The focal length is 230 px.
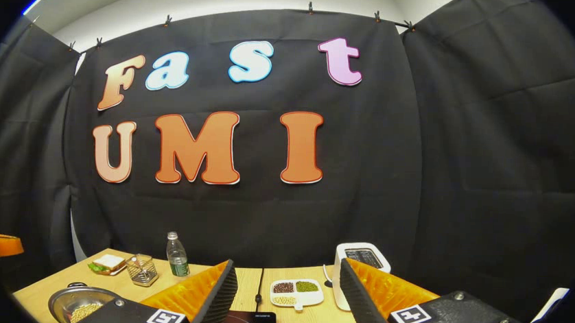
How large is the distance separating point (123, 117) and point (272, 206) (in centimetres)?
78.5

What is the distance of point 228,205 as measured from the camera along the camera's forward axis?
2.539 ft

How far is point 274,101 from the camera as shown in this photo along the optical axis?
80.4 cm

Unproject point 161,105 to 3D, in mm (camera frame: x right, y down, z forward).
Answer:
(-518, -264, 766)

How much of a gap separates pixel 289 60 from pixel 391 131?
539 millimetres

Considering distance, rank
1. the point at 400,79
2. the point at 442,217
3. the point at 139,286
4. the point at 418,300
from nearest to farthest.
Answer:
the point at 418,300 → the point at 139,286 → the point at 442,217 → the point at 400,79

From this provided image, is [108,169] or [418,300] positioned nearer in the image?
[418,300]

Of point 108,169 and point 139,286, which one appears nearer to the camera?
point 139,286

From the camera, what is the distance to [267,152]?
0.793 metres

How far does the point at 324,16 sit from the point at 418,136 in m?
0.788

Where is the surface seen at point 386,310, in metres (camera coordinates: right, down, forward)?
(0.049, 0.082, 0.073)

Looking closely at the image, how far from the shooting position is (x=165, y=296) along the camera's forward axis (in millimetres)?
80

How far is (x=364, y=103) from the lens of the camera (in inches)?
32.51

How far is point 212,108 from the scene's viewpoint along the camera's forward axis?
0.786 metres

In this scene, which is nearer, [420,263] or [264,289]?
[264,289]

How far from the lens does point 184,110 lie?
0.776m

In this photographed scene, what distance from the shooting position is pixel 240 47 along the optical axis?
80.6 cm

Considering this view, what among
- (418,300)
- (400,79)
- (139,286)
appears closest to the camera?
(418,300)

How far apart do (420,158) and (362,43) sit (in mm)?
658

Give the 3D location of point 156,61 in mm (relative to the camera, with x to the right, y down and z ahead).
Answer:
(-598, -526, 764)

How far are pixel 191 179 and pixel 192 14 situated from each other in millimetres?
987

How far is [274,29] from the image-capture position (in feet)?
2.692

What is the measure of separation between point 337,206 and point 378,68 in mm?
701
